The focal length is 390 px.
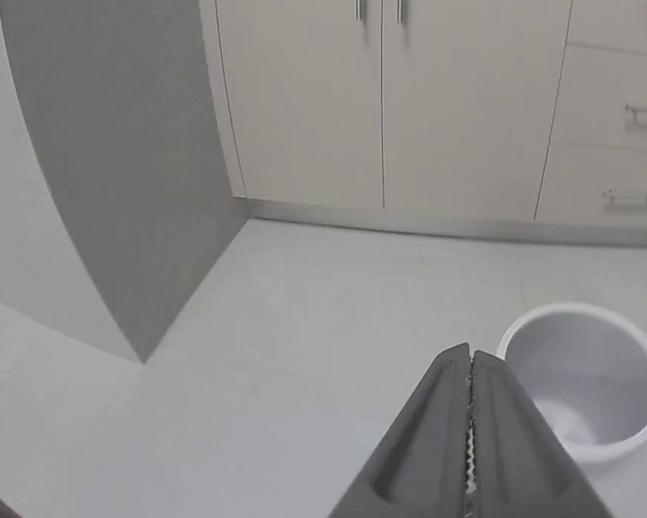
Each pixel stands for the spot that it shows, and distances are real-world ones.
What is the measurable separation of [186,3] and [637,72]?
3.084ft

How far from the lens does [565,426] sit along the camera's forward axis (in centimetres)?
58.0

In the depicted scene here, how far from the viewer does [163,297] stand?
83.8 centimetres

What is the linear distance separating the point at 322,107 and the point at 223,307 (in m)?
0.491

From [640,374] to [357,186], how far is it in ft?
2.281

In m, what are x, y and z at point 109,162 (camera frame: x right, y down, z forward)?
(-0.366, -0.139, 0.640)

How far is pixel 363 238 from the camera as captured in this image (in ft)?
3.445

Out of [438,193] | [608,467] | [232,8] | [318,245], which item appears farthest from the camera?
[318,245]

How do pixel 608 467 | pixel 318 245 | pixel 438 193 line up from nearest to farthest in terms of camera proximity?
pixel 608 467 → pixel 438 193 → pixel 318 245

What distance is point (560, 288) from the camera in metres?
0.814

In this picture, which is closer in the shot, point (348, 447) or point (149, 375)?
point (348, 447)

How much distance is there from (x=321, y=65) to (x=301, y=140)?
0.185 m

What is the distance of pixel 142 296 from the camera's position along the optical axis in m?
0.778

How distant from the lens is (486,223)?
3.030 feet

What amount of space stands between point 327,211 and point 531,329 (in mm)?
659

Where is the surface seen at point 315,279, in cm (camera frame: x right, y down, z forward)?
(-2.0, 4.9, 95.9)

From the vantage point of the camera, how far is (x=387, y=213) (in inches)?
38.96

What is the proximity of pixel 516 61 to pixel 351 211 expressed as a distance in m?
0.565

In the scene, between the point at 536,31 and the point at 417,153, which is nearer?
the point at 536,31

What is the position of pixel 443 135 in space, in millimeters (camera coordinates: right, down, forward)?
(245, -257, 762)

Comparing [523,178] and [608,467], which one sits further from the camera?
[523,178]

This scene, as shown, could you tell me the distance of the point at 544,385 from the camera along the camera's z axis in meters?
0.599

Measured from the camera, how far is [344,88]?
76.0 centimetres
